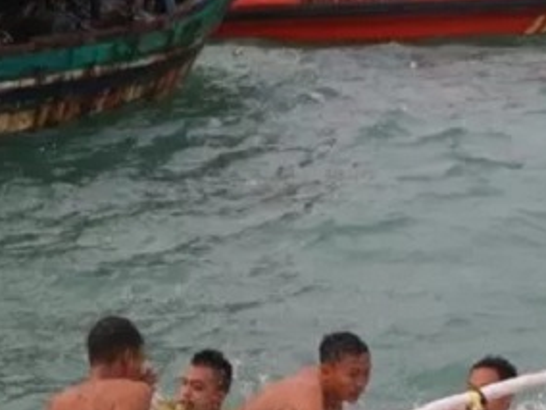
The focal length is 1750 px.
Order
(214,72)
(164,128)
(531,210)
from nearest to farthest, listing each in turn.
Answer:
(531,210), (164,128), (214,72)

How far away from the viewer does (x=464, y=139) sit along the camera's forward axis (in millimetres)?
19696

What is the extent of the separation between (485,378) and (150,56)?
38.5 feet

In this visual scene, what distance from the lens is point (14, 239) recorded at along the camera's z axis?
45.1 ft

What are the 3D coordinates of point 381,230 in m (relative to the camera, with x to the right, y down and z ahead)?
(0.92, 0.21, 14.88)

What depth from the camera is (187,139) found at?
1877cm

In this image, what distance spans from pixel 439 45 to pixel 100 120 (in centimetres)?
1116

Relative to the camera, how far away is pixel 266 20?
28.1 m

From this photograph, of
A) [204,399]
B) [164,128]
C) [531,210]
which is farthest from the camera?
[164,128]

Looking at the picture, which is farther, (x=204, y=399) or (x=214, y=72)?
(x=214, y=72)

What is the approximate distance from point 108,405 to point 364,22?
21.8m

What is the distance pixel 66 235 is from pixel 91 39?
4390mm

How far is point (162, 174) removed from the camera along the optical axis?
16744mm

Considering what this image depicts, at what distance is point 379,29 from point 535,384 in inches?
853

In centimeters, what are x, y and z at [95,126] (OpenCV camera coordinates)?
(-189, -84, 1859)

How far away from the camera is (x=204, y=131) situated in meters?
19.4

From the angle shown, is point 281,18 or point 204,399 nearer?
point 204,399

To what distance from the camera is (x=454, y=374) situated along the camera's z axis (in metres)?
10.6

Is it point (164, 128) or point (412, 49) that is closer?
point (164, 128)

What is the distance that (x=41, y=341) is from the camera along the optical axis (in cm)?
1092

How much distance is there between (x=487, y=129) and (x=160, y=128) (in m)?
3.92

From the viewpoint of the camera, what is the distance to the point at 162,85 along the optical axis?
20.4 metres

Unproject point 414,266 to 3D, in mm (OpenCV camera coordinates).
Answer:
(1097, 479, 13605)
